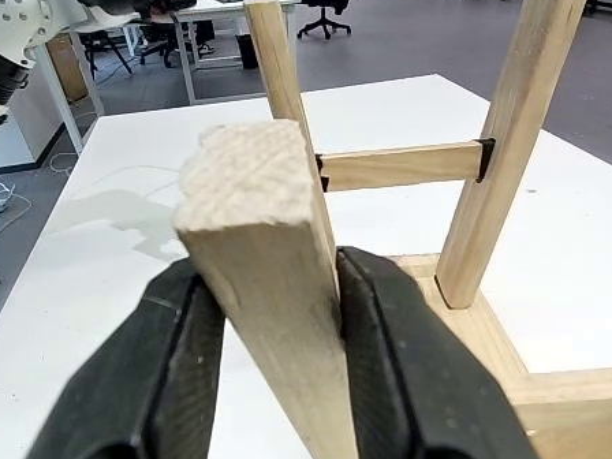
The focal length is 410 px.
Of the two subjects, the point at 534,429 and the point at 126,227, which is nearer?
the point at 534,429

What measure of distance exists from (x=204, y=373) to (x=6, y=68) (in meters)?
0.394

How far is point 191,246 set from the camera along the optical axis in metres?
0.070

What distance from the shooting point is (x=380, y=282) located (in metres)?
0.079

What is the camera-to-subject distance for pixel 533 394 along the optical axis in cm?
12.9

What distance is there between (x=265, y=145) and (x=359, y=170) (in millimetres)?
127

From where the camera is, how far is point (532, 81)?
6.81 inches

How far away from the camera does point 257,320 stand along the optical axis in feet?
0.274

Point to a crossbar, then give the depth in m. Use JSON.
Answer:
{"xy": [398, 167], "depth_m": 0.204}

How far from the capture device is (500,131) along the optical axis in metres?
0.188

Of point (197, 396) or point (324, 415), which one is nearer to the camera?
point (197, 396)

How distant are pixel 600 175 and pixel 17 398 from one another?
60.8cm

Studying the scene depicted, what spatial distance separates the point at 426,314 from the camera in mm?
72

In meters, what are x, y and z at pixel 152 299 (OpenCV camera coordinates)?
(-0.028, 0.013, 0.073)

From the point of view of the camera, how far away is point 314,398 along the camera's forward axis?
4.21 inches

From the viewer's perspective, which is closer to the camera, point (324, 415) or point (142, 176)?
point (324, 415)

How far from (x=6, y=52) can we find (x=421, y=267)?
37.0 cm

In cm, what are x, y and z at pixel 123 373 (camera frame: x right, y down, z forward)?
(-2.7, 2.1, 5.9)
